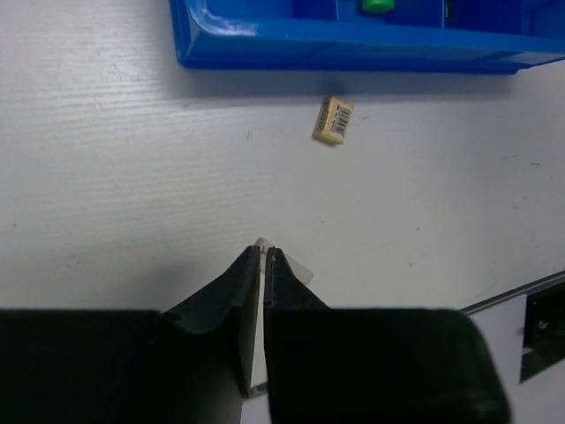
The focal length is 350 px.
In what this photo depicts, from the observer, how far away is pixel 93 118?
21.5 cm

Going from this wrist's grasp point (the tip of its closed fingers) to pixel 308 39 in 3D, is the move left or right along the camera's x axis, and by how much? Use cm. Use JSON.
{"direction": "right", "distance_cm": 2.2}

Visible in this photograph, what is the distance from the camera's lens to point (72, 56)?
0.675 feet

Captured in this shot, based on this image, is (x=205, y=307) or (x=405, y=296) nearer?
(x=205, y=307)

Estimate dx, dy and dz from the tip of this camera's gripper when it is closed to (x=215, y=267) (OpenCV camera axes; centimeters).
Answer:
(-4.0, 2.2, 11.0)

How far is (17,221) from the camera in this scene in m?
0.207

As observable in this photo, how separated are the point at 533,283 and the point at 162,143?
17.86 inches

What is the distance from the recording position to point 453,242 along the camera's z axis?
354 mm

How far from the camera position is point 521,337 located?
0.424 meters

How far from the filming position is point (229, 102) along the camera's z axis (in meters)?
0.246

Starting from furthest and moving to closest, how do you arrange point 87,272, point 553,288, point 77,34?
1. point 553,288
2. point 87,272
3. point 77,34

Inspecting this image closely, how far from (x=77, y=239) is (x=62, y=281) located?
29mm

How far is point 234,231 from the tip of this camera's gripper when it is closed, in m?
0.115

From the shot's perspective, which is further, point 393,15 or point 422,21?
point 393,15

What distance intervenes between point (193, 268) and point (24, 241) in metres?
0.106

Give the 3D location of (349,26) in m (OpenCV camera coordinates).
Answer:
(0.039, -0.100, 0.181)

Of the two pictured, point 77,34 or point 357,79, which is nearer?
point 77,34

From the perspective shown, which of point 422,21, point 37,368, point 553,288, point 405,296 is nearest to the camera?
point 37,368

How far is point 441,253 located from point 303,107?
20.8 cm

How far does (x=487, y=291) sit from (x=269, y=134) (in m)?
0.311

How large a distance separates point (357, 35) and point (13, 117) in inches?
7.90

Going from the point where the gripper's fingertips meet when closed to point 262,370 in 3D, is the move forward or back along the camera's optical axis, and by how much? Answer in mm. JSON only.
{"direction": "back", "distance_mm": 96}

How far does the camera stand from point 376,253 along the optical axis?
317 millimetres

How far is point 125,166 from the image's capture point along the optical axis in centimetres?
22.6

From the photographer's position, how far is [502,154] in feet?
1.188

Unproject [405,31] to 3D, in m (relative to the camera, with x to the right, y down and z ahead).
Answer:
(0.074, -0.104, 0.195)

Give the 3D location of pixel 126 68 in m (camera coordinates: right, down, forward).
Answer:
(-0.094, -0.093, 0.217)
